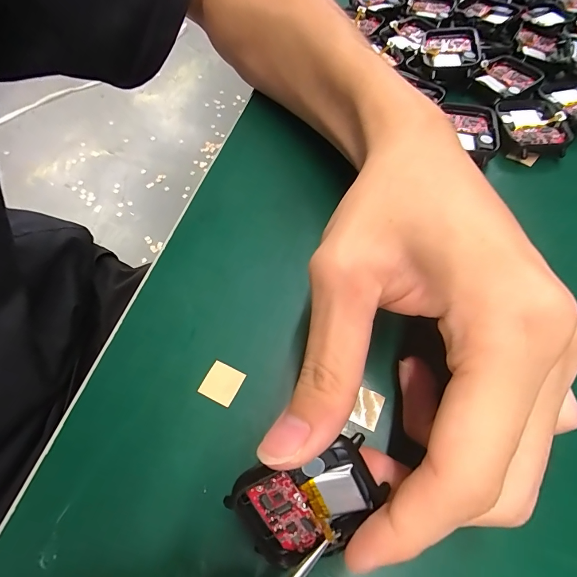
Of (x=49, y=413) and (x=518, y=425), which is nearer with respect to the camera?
(x=518, y=425)

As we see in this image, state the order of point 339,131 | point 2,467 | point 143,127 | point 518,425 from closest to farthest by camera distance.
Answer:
point 518,425, point 339,131, point 2,467, point 143,127

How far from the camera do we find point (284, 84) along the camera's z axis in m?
0.20

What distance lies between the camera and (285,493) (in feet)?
0.36

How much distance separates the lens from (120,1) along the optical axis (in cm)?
20.7

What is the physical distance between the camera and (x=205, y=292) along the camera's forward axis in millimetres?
169

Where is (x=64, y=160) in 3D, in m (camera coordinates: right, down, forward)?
(-0.859, -0.492, 1.309)

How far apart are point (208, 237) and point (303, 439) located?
123 millimetres

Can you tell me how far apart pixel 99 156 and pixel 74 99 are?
0.46m

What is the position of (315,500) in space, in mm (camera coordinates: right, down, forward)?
(9, 69, 111)

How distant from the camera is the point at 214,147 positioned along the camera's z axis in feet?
4.38

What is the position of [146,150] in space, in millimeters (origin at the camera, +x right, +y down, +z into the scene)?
(-544, -526, 1305)

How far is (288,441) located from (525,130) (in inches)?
9.23

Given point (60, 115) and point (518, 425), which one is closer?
point (518, 425)

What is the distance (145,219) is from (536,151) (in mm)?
1162

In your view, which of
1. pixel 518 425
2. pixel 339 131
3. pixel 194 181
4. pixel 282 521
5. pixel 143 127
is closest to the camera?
pixel 518 425

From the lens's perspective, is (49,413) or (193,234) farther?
(49,413)

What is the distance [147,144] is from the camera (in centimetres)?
137.5

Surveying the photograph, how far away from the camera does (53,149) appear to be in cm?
133.6

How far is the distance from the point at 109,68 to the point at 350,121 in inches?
7.45

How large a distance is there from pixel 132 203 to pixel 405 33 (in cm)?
112.8

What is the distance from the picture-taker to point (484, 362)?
0.09 metres

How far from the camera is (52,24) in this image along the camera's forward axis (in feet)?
0.66
